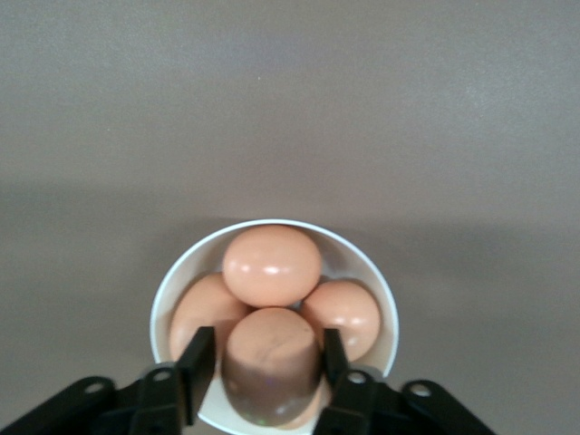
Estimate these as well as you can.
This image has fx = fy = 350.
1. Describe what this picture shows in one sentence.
A black two-fingered gripper reaches toward a white bowl of brown eggs sitting on a plain grey surface.
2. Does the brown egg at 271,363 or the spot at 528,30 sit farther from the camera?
the spot at 528,30
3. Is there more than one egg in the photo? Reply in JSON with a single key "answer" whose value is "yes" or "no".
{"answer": "yes"}
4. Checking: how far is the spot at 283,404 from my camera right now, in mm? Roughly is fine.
135mm
